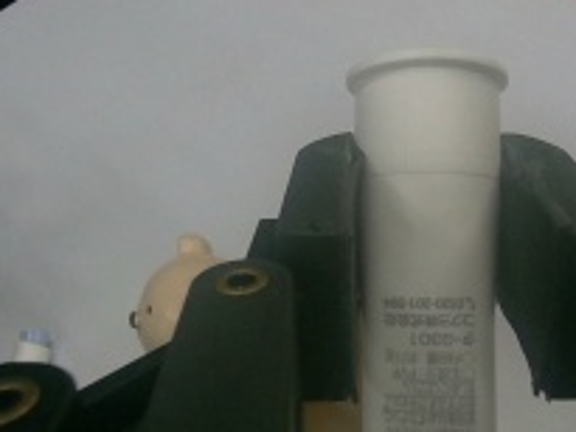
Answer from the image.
What's the distance to pixel (481, 7) from the camera position in millimetres? Roughly is fine. Use a full sentence. Answer: The distance between the camera and pixel (481, 7) comes out to 321 millimetres.
distance from camera to pixel (63, 363) in millimetres? Roughly is fine. Use a full sentence. Answer: The camera is separated from pixel (63, 363) by 258 millimetres.
What's farther from the viewpoint: pixel (153, 60) or pixel (130, 324)? Use a full sentence. Answer: Out of pixel (153, 60) and pixel (130, 324), the one further from the camera is pixel (153, 60).
